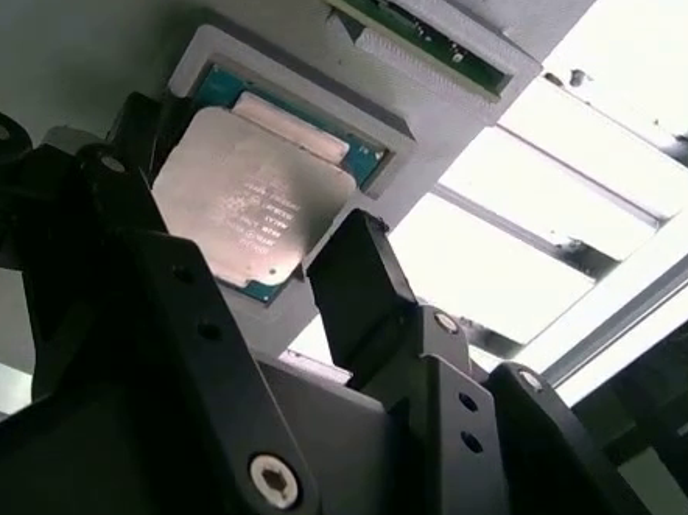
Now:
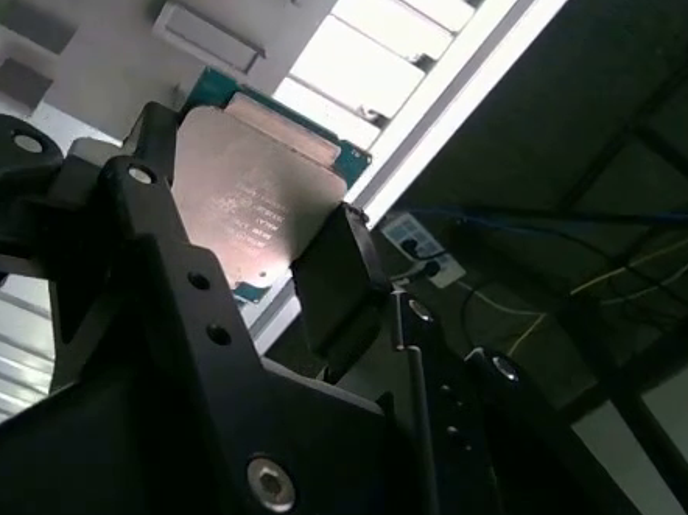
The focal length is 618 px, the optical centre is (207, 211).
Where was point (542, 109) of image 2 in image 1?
hidden
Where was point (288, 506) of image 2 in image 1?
on the gripper
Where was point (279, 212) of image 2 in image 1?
moved
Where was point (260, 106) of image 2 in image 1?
moved
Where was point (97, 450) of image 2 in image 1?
on the gripper
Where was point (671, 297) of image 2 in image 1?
out of view
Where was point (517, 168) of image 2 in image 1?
hidden
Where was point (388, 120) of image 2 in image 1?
[512, 342]
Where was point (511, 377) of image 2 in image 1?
on the gripper
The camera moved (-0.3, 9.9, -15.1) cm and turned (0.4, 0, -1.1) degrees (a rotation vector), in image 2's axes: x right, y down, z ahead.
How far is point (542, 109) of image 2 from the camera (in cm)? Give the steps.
Same point in image 1: hidden, so can't triangulate
Depth ≈ 119.4 cm
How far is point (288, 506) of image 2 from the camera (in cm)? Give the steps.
Same point in image 1: it moves with the camera, so can't triangulate
Depth ≈ 6.0 cm
